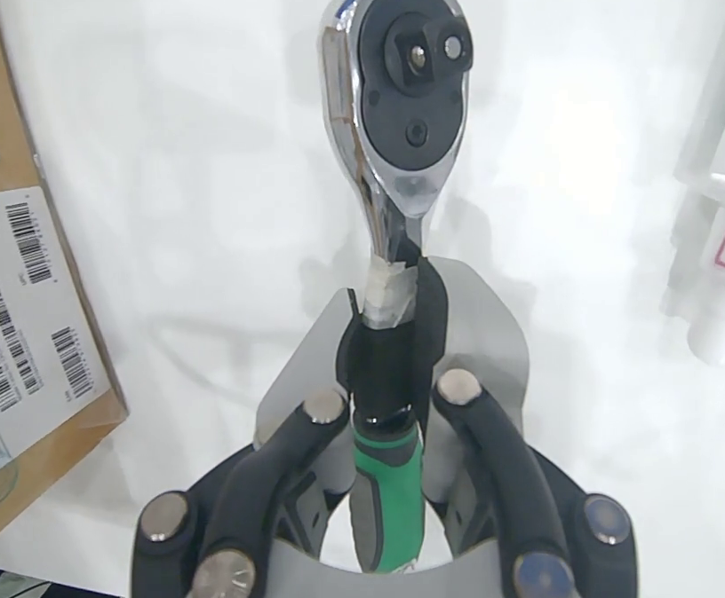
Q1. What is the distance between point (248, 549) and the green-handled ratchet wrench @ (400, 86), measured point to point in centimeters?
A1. 8.8 cm

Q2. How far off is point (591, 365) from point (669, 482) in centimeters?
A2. 6.5 cm

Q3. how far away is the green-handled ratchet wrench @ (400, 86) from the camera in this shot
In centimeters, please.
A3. 8.9 cm

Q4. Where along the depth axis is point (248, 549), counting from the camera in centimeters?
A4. 6.6 cm

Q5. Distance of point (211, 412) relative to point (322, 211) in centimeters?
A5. 12.1 cm

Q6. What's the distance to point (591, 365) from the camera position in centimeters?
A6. 15.7 cm

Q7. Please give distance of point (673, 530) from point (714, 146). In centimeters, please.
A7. 16.1 cm

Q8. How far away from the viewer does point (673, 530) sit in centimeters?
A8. 17.6 cm

